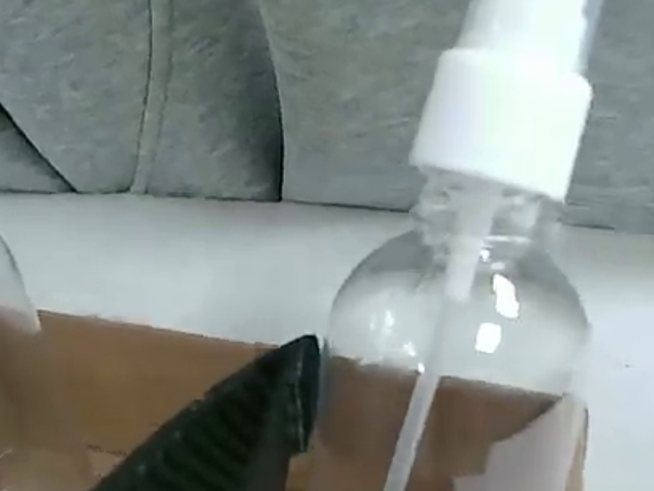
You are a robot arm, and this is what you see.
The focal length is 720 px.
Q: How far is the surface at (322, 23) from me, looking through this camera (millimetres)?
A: 220 mm.
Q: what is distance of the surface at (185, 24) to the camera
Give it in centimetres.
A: 24.6 cm.
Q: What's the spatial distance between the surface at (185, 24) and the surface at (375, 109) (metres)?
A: 0.069 m.
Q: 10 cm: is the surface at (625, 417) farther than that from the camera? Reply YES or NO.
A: YES.
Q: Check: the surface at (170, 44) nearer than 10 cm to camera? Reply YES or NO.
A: NO.
